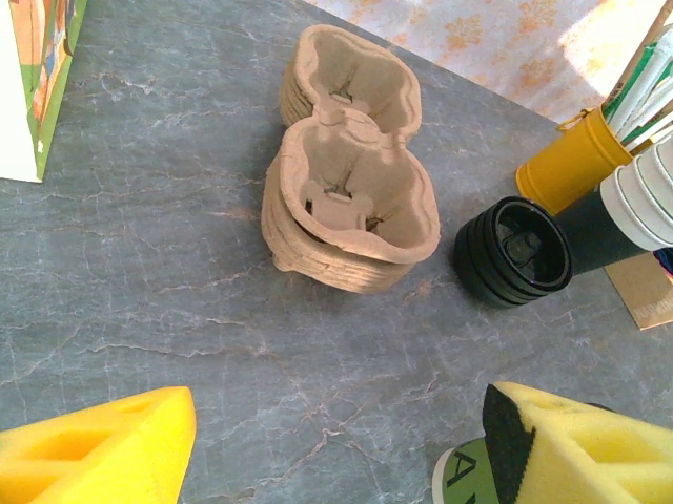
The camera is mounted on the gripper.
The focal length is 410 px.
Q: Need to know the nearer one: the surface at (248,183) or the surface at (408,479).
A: surface at (408,479)
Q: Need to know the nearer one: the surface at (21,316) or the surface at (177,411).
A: surface at (177,411)
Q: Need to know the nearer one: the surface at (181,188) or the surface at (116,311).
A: surface at (116,311)
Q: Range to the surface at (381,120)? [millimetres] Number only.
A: 350
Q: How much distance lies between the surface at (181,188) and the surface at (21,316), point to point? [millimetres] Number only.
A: 124
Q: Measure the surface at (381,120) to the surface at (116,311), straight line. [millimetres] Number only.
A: 248
